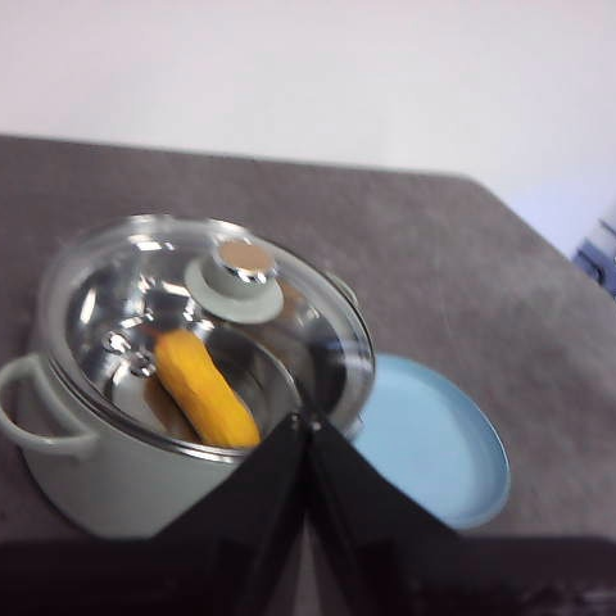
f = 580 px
**From the camera's view, is it false that the lid knob seen at x=235, y=279 is to the right of the gripper?**
Yes.

**Counting everything to the gripper's left as seen by the camera, is the lid knob seen at x=235, y=279 one of the things counted?**
Yes.

**Taking max over x of the image's centre point and the yellow-orange corn seen at x=204, y=388, which would be picked, the centre or the object?**
The centre.

**To get the yellow-orange corn seen at x=204, y=388 closer to the gripper, should someone slide it left or right in the camera image?**
Right.

